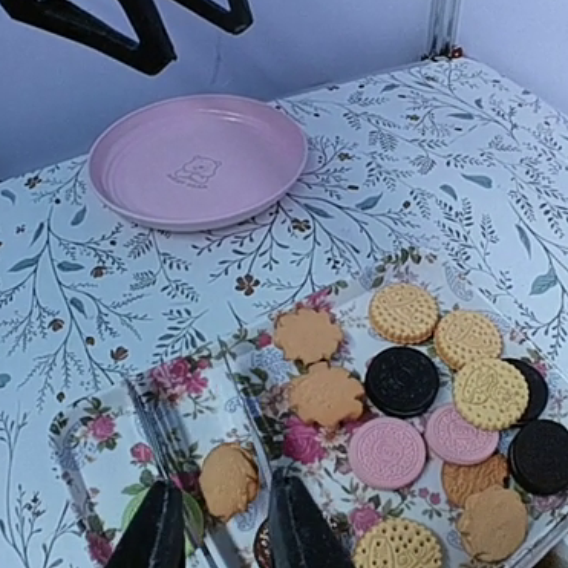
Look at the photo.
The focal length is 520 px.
Horizontal side of the fingertips where the tan flower-shaped cookie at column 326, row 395 appears: right
Increasing the gripper's distance from the pink plate at column 190, row 164 requires a lateral move to the right.
the depth move for the pink plate at column 190, row 164 to reach the tan flower-shaped cookie, relative to the camera, is closer
The tan flower-shaped cookie is the target; the vertical direction the pink plate at column 190, row 164 needs to travel in the image is down.
